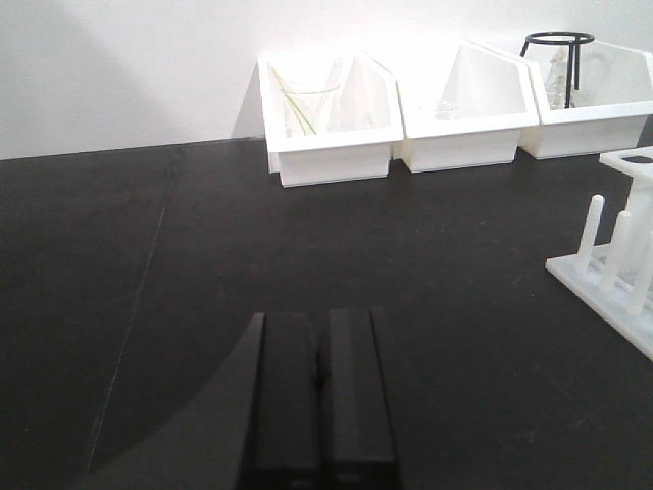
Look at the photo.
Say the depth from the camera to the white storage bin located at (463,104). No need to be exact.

Looks like 75 centimetres.

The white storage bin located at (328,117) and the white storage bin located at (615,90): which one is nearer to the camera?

The white storage bin located at (615,90) sits closer.

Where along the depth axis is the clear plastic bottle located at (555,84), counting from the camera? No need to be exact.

66 centimetres from the camera.

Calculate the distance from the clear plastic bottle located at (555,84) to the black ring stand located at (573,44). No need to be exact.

Somewhere around 6 centimetres.

